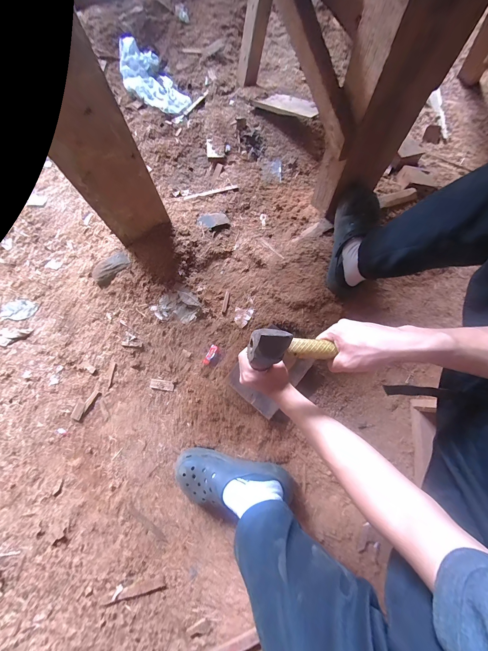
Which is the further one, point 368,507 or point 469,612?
point 368,507

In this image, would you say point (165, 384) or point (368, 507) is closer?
point (368, 507)

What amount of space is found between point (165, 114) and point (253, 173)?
0.412 metres

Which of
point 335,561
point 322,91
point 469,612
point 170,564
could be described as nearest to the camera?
point 469,612

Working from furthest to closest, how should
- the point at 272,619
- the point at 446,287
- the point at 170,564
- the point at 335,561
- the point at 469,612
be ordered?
1. the point at 446,287
2. the point at 170,564
3. the point at 335,561
4. the point at 272,619
5. the point at 469,612

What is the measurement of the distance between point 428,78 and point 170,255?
0.580m

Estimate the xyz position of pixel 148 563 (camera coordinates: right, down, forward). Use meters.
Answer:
(-0.211, 0.524, 0.551)

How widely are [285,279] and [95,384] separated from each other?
578 mm

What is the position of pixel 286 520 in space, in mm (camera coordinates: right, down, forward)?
(65, 300, 385)

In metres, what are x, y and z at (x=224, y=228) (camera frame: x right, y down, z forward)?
(-0.055, -0.273, 0.706)

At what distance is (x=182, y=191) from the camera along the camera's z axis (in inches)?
31.19

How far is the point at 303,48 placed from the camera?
0.445 m

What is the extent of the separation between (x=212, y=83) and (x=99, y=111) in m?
0.706

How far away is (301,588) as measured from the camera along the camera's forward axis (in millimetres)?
291

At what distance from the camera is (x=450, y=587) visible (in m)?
0.209

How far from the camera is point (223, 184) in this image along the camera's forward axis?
777mm

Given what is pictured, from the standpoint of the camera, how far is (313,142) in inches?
32.34

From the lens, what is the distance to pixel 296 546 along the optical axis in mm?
338

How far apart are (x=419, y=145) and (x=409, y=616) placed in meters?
1.117

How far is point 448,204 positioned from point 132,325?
690 mm

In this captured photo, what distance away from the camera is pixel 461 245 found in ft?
1.167

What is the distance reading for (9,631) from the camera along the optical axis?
524mm

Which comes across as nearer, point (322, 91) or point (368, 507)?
point (368, 507)
